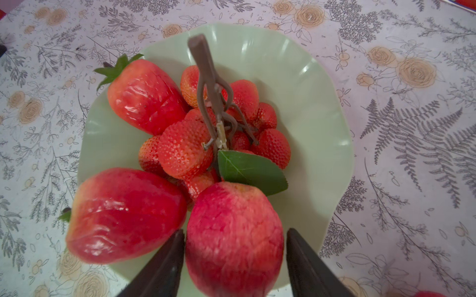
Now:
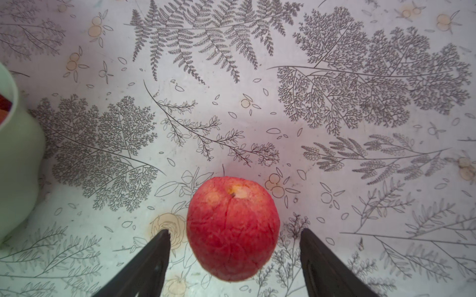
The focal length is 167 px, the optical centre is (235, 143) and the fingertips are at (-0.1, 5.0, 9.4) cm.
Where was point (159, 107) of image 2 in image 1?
[372, 187]
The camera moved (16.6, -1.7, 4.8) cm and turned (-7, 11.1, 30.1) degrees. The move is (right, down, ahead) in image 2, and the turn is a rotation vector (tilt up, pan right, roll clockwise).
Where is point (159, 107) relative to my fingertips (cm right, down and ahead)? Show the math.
Match in image 1: (372, 187)
Lens distortion: small
Without the rotation = (372, 187) rotated by (7, -11.1, -30.1) degrees = (324, 105)
Disparity in x = 324 − 159 = 165 px
Pixels from centre = 324 − 235 = 89 px
Depth = (focal length × move right − pixels from centre × move ahead) ÷ disparity = (167 × 16.6 − 89 × 4.8) ÷ 165 = (2772.2 − 427.2) ÷ 165 = 2345 ÷ 165 = 14.2 cm
Right of the camera ≈ -6.4 cm
Down from the camera ≈ -2.9 cm
Offset = (right, down, depth) − fingertips = (-6.4, -2.9, 14.2) − (-0.1, 5.0, 9.4) = (-6.3, -7.9, 4.8) cm
Between the fingers? no
